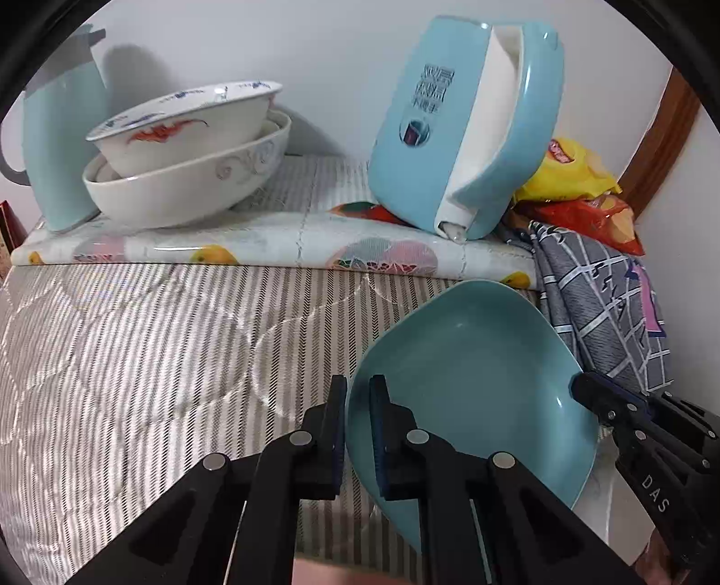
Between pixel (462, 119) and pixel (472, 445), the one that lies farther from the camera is pixel (462, 119).
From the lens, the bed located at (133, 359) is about 0.137 meters away.
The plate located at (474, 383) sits 0.142 meters from the camera.
